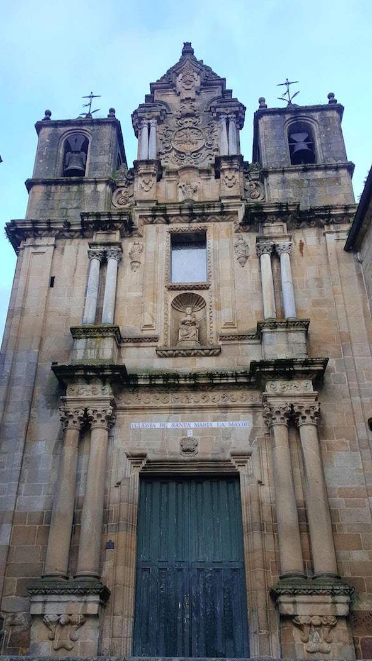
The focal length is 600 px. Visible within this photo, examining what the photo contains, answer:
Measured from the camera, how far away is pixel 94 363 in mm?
13661

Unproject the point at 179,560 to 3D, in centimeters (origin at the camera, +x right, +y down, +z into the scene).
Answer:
(-14, 464, 1204)

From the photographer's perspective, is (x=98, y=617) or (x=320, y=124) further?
(x=320, y=124)

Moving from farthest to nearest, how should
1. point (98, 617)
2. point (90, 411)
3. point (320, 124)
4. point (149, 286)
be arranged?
point (320, 124), point (149, 286), point (90, 411), point (98, 617)

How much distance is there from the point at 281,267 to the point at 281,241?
0.83m

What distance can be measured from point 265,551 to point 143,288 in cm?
710

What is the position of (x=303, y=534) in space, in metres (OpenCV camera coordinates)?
(2.32, 4.06, 11.86)

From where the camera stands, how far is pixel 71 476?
12.3 metres

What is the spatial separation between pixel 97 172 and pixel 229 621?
41.0 ft

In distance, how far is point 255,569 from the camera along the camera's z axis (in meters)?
11.6

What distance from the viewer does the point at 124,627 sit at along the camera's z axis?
11.2m

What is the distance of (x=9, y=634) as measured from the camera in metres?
11.2

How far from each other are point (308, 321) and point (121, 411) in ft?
15.6

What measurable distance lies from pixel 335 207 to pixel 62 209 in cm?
750

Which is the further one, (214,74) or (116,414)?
(214,74)

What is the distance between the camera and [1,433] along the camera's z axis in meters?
13.4

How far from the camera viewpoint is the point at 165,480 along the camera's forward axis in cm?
1303

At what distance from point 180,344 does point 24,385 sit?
381 cm

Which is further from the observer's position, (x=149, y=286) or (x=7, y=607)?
(x=149, y=286)

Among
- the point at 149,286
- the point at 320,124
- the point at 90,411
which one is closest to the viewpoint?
the point at 90,411

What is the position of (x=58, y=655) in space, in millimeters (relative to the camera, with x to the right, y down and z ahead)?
(-2252, 5723, 10456)

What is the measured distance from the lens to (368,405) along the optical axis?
13.3m

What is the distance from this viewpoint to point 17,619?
37.2 feet
